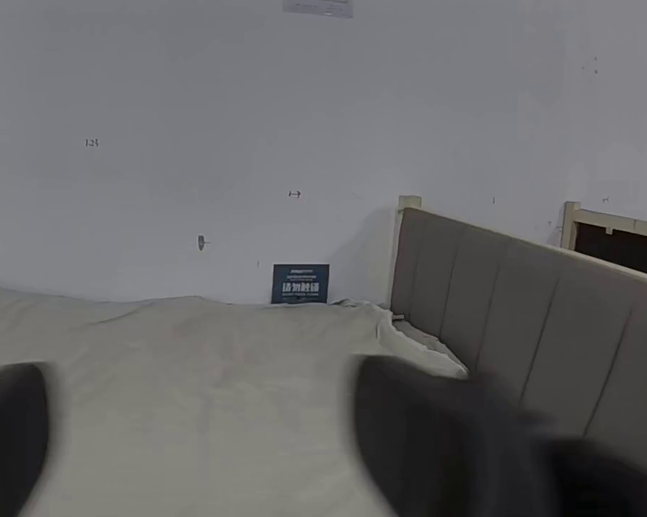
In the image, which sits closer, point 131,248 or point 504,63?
point 131,248

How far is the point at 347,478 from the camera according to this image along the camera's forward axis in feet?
1.769

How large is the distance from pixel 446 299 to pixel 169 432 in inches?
25.72

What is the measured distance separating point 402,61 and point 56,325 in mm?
1258

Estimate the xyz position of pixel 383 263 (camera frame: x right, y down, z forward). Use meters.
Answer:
(0.196, 0.018, 1.336)

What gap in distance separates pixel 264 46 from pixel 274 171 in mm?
372

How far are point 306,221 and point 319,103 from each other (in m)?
0.354

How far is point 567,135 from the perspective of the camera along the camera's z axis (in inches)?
57.34

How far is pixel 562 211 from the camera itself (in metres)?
1.529

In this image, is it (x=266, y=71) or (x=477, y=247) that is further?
(x=266, y=71)

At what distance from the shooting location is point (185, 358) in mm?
810

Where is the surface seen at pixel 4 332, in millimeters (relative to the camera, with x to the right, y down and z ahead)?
(-698, 205, 719)

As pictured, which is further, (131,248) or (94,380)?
(131,248)

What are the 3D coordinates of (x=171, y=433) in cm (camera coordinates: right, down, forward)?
(-21.8, 28.3, 57.6)

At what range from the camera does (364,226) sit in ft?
4.220

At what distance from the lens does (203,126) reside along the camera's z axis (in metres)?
1.074

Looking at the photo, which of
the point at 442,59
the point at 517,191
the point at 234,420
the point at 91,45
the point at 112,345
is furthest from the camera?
the point at 517,191

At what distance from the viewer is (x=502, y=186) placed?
1.407 metres

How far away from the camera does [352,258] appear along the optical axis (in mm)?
1300

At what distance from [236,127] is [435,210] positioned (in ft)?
2.317

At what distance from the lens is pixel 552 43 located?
4.423ft

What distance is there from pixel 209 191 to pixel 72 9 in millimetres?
707

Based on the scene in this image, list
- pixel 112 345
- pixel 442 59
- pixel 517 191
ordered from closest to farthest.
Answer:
pixel 112 345, pixel 442 59, pixel 517 191
